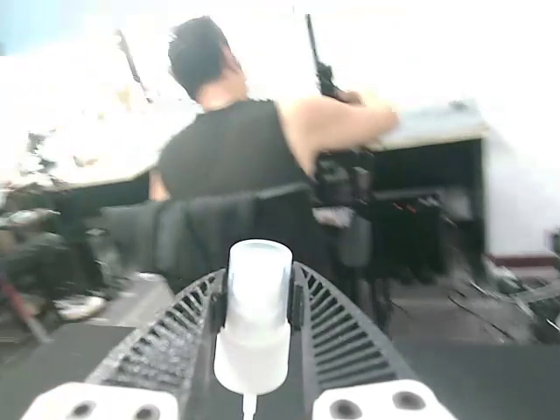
[INFO] farther from viewpoint the surface at <457, 123> vs the surface at <187, 364>: The surface at <457, 123>.
[INFO] the surface at <473, 265> z distance from camera: 1.78 m.
[INFO] the surface at <550, 150> ↔ the surface at <187, 364> distance: 1.82 m.
[INFO] camera depth of the surface at <416, 159>: 1.65 m.
[INFO] closest to lens, the surface at <550, 150> or the surface at <145, 171>: The surface at <550, 150>.
[INFO] sensor-to-surface at <434, 34> distance: 1.62 m.
[INFO] the surface at <434, 34> to the surface at <457, 123> straight line: 0.39 m.
